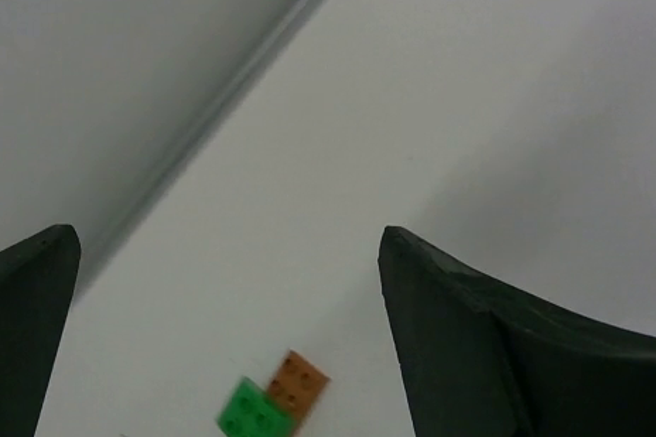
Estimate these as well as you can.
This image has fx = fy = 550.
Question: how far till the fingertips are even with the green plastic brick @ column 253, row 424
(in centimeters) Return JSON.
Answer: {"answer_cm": 1.2}

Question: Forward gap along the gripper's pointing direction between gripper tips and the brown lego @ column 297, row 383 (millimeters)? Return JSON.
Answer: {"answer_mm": 38}

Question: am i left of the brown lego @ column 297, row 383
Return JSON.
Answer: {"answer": true}

